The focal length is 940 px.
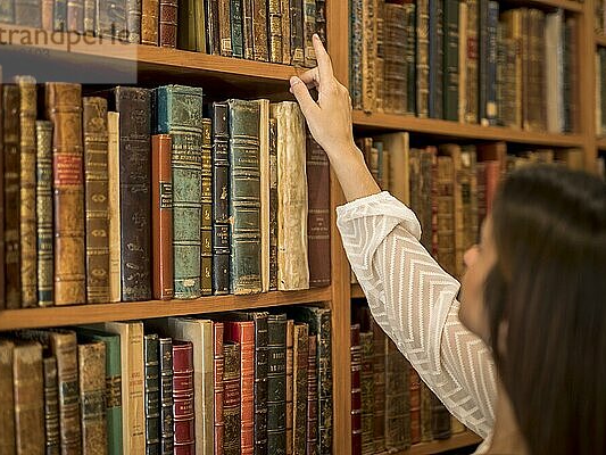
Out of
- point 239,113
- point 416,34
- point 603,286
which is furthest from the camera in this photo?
point 416,34

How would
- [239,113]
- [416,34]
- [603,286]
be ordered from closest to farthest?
[603,286]
[239,113]
[416,34]

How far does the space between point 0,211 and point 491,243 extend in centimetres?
62

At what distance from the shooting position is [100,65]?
53.6 inches

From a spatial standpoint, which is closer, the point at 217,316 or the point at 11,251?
the point at 11,251

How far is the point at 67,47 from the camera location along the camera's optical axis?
1.28 meters

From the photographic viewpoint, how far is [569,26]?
7.11ft

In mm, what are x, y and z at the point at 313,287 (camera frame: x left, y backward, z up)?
(-17, -1586, -101)

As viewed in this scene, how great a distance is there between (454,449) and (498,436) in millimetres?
821

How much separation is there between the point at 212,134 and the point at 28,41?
313mm

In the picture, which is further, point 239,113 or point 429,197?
point 429,197

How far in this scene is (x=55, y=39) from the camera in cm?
127

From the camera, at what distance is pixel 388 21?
1.73 meters

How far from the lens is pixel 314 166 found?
1.58 m

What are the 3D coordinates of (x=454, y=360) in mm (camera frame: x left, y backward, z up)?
(-247, -1535, -216)

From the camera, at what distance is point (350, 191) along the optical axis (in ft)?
5.09

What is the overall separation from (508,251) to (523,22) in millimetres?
1065

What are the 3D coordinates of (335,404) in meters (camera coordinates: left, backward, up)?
(-0.06, -1.62, -0.30)

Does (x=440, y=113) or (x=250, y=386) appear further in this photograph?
(x=440, y=113)

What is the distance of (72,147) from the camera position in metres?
1.26

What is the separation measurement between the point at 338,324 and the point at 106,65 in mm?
587

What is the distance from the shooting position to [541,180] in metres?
1.13

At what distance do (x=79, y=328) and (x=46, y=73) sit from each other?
1.24 ft
